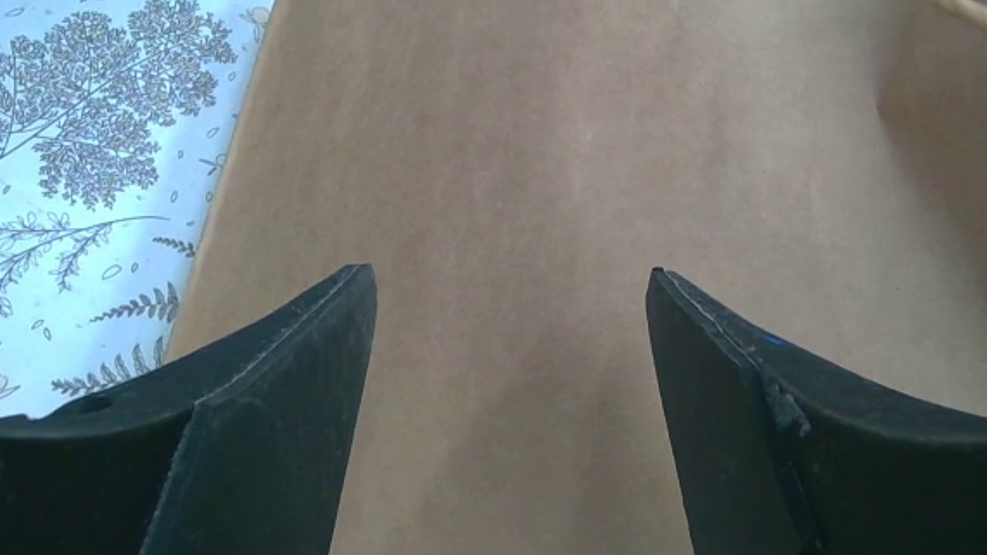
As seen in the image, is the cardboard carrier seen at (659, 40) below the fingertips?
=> no
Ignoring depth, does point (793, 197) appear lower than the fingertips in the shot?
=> no
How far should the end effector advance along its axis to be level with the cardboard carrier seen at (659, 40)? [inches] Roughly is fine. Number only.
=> 3
